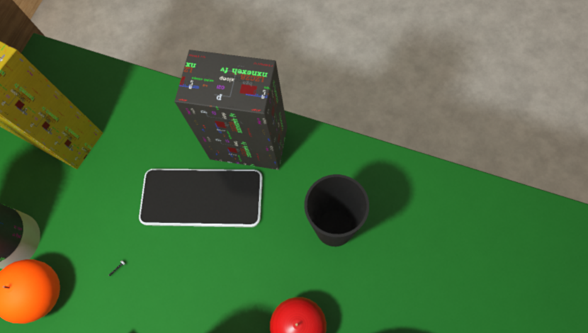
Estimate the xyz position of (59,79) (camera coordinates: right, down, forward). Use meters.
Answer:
(-0.351, -0.130, 0.755)

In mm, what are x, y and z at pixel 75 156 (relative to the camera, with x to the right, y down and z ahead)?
(-297, -13, 687)

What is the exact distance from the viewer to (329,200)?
0.623m

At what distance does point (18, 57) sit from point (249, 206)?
314 mm

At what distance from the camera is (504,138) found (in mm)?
1592

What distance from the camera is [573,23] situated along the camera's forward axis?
5.636ft

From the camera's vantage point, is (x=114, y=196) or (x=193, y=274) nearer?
(x=193, y=274)

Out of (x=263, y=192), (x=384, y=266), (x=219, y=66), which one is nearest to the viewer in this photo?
(x=219, y=66)

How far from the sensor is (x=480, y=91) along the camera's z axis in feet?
5.418

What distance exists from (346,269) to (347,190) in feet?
0.368

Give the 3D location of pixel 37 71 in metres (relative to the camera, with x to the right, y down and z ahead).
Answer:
(-0.282, -0.104, 0.557)

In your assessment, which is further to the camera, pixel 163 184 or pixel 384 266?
pixel 163 184

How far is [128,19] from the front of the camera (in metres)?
1.827

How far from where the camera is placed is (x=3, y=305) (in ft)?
1.906

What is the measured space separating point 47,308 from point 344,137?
43.1 cm

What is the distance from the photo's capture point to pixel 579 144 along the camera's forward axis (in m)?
1.572

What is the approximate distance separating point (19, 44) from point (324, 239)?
1.820 feet

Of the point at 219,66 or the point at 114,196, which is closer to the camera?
the point at 219,66

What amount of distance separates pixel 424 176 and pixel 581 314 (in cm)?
24.5

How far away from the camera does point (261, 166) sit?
687 mm

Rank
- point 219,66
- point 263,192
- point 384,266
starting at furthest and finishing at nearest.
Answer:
point 263,192, point 384,266, point 219,66

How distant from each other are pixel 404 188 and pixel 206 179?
265 millimetres

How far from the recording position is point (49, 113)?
604 millimetres
